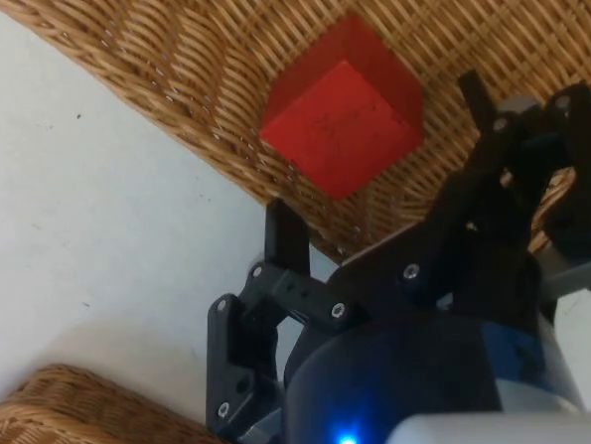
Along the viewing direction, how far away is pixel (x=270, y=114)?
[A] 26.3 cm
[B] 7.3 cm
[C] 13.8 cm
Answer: A
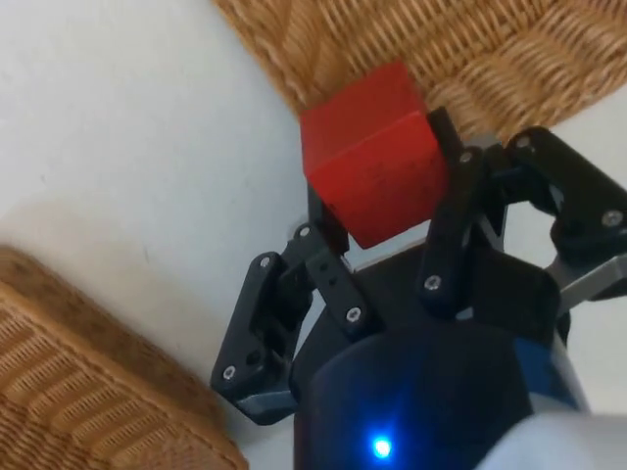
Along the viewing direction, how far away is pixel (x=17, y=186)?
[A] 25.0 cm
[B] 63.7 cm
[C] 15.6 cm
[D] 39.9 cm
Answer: D
